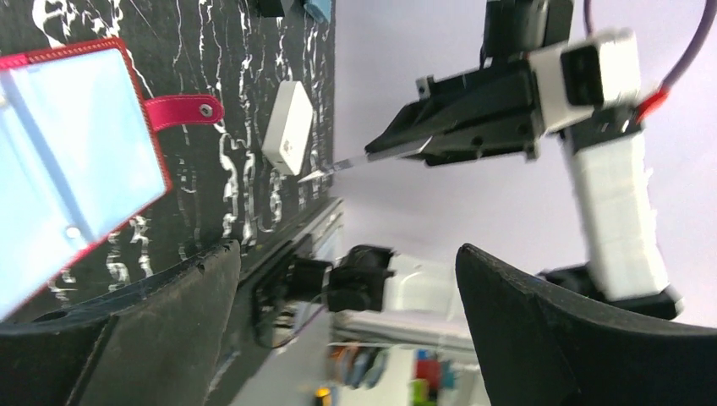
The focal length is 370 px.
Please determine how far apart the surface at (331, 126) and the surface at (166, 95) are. Around 17.3 in, point to point.
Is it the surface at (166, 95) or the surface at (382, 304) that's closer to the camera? It looks like the surface at (166, 95) is nearer.
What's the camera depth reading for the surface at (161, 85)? Around 10.1 in.
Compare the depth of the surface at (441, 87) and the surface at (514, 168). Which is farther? The surface at (514, 168), I'd say.
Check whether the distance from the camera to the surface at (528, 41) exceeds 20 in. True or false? False
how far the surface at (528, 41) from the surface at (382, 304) Estimated: 12.8 in.
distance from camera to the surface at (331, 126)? About 27.0 in.
